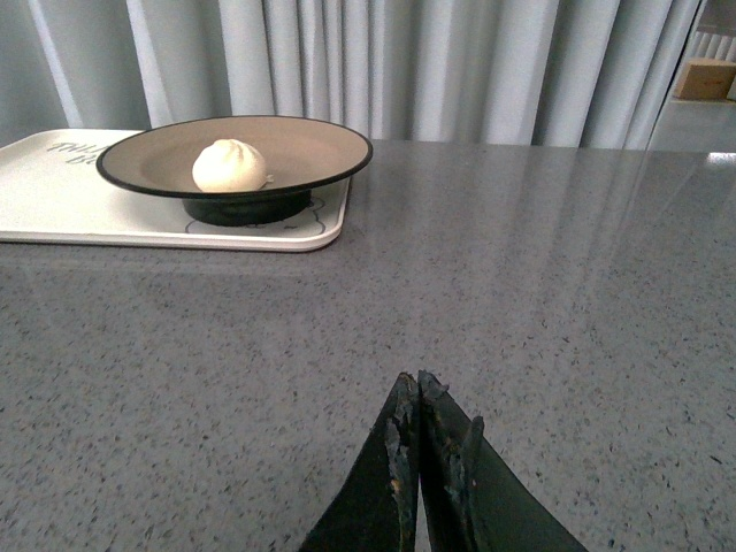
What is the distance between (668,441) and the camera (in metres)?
0.208

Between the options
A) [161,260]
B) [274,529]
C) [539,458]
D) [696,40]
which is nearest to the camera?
[274,529]

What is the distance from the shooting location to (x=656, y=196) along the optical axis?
1.568 ft

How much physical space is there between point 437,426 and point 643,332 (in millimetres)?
251

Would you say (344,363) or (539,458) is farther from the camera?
(344,363)

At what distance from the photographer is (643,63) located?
0.556 meters

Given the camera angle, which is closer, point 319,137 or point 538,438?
point 538,438

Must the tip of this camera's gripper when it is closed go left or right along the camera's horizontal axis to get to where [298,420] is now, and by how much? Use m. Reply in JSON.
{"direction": "left", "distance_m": 0.041}

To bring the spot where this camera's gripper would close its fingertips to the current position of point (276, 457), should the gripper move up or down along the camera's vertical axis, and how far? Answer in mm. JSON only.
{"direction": "down", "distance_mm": 53}

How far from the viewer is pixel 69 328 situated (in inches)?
10.63

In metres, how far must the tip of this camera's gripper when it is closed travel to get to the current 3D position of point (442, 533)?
0.031

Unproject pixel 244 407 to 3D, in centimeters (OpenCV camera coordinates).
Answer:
(-6.0, 6.0, 21.9)

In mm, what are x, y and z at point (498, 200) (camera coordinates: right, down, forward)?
(130, -81, 458)

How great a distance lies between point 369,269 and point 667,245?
25.2 centimetres

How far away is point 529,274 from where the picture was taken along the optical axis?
1.095 feet

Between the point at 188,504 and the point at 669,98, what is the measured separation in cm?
69.3

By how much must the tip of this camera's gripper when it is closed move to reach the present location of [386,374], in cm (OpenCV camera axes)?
(0.2, 2.6, 14.1)

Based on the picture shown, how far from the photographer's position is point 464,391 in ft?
0.762

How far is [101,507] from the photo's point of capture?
0.175 m

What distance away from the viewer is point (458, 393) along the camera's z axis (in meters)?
0.231

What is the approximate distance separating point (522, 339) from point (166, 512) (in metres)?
0.201

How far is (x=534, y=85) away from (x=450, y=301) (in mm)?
415

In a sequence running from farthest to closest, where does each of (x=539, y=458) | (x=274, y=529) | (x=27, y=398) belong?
(x=27, y=398) > (x=539, y=458) > (x=274, y=529)

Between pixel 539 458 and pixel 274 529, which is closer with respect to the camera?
pixel 274 529

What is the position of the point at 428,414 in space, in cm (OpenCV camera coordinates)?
(1.1, 2.4, 8.3)

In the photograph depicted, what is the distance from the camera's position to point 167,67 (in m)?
0.568

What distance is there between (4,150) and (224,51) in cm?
28.7
